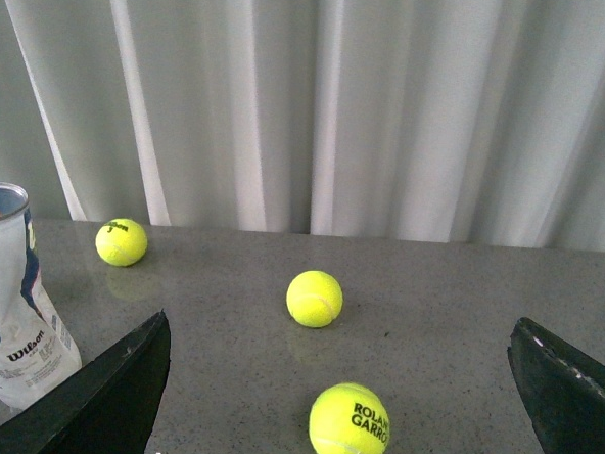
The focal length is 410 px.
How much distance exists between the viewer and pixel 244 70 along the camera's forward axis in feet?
1.83

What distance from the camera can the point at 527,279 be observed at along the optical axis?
0.60 meters

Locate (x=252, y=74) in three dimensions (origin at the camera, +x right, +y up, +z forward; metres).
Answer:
(-0.067, 0.207, 0.555)

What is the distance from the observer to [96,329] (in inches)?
19.17

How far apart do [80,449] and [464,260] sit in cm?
64.8

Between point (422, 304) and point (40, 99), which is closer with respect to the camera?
point (422, 304)

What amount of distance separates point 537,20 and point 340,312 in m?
0.46

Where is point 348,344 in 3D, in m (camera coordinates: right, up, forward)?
(0.054, -0.137, 0.474)

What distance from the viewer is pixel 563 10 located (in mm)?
522

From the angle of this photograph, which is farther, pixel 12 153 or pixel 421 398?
pixel 12 153

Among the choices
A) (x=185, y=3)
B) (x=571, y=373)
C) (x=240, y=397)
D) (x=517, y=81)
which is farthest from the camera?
(x=517, y=81)

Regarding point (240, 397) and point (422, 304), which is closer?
point (240, 397)

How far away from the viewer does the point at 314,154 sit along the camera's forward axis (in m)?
0.64

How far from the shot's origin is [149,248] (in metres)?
0.65

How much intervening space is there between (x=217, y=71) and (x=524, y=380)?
585 mm

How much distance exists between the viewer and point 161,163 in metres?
0.64

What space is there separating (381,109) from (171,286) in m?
0.40

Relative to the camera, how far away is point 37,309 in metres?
0.33

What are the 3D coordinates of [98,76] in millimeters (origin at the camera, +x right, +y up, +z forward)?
(-306, 226, 608)

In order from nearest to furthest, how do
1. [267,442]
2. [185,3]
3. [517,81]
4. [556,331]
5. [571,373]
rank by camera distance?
[571,373]
[267,442]
[556,331]
[185,3]
[517,81]

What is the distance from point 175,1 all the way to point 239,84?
0.13m

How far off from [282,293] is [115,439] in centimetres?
48.3

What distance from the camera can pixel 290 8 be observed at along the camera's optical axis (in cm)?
53.5
